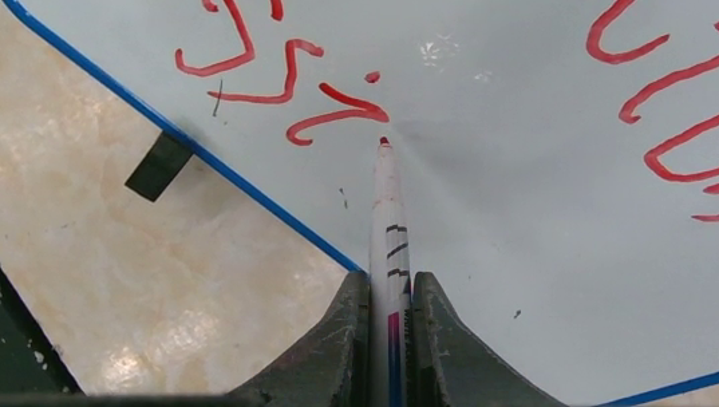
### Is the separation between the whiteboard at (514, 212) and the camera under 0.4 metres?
yes

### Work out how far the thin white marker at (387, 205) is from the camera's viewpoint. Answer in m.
approximately 0.154 metres

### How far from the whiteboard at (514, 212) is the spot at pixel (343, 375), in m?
approximately 0.127 metres

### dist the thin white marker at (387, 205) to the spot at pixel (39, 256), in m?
approximately 0.181 metres

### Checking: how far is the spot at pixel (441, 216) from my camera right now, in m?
approximately 0.207 metres

